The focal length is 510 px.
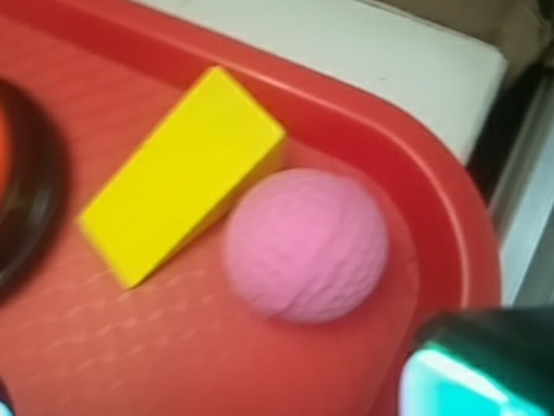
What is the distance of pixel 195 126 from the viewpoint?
0.14 m

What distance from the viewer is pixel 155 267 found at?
0.15m

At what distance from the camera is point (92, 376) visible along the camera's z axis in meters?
0.14

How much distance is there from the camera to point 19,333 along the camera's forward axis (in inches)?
5.60

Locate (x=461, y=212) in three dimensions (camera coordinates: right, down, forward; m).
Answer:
(0.049, 0.001, 0.140)

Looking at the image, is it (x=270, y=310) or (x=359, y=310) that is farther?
(x=359, y=310)

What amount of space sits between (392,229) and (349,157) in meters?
0.03

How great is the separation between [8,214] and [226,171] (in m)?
0.06

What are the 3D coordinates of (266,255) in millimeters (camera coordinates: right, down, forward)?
(-2, 11, 118)

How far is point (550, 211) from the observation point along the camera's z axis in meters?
0.15

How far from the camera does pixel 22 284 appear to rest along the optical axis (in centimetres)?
14.6

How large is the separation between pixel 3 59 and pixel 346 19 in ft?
0.41

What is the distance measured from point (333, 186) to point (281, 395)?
0.06 meters

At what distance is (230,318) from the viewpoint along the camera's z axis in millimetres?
146

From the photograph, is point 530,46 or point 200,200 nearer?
point 200,200

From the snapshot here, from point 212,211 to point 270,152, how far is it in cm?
2.3

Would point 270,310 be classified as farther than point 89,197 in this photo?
No

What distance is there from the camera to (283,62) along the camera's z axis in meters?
0.15

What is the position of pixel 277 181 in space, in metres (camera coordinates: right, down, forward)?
(0.000, -0.006, 0.126)

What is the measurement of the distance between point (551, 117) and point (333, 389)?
0.10m

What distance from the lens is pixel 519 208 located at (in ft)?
0.49
